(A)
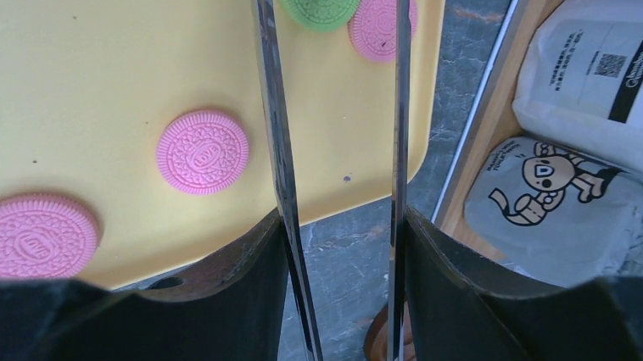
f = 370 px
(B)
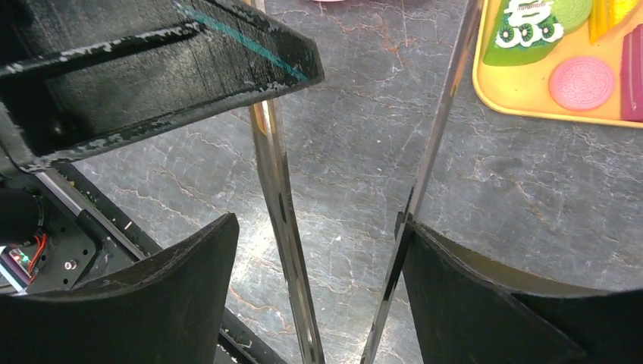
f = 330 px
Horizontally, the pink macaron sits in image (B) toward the right.
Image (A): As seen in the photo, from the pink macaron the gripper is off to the right.
